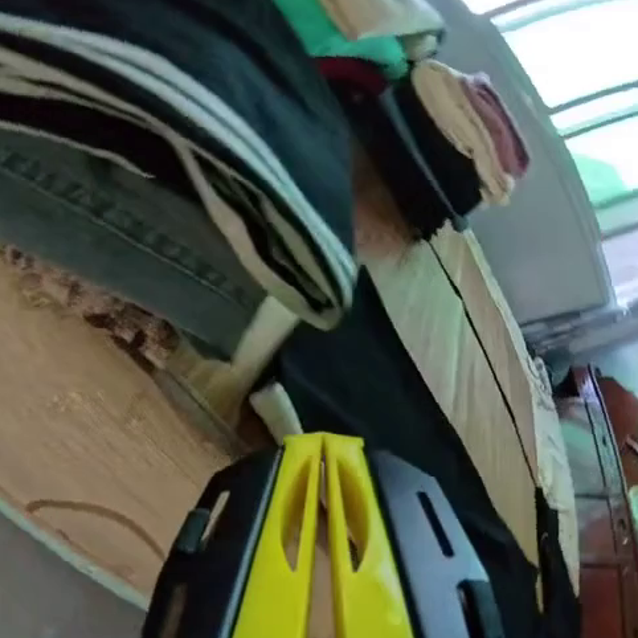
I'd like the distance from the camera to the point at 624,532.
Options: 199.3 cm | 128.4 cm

128.4 cm

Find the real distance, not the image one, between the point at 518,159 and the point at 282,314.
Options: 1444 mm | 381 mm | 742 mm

742 mm

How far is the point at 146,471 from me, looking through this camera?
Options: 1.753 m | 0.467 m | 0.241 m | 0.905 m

0.241 m

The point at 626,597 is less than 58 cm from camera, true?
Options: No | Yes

No

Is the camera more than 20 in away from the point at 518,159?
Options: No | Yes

Yes

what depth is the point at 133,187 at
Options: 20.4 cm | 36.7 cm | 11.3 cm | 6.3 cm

20.4 cm

